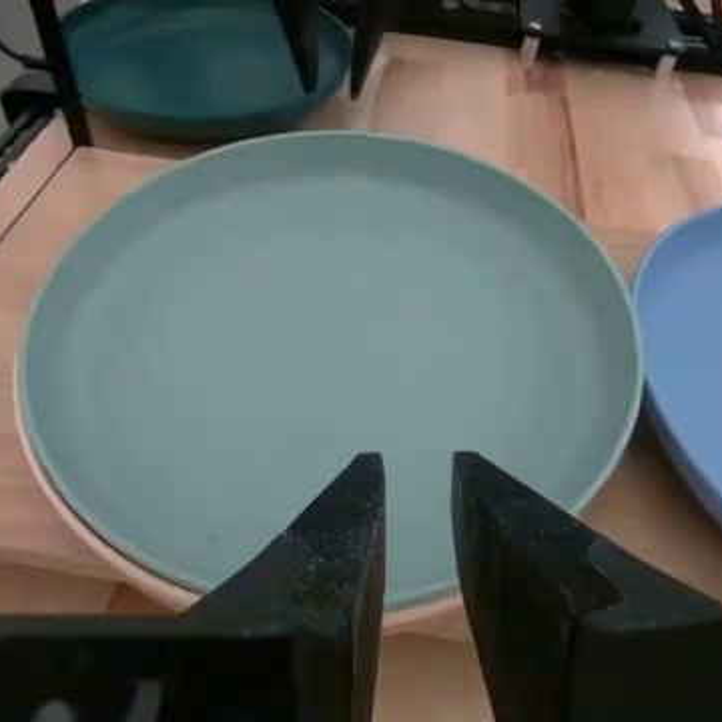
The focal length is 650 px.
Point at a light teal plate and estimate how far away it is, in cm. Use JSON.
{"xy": [325, 343], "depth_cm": 23.4}
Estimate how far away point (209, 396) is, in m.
0.216
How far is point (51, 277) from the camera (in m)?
0.217
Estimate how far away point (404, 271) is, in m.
0.256
